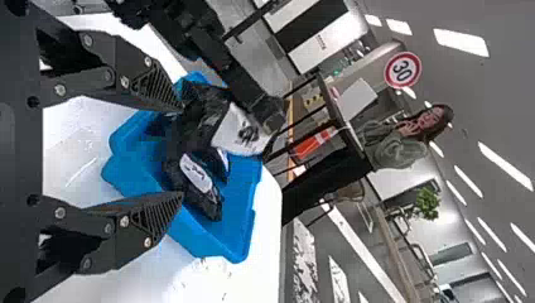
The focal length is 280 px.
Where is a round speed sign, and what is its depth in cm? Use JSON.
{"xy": [401, 70], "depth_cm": 327.7}
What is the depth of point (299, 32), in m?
6.590
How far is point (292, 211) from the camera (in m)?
2.047
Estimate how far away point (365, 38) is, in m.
6.687
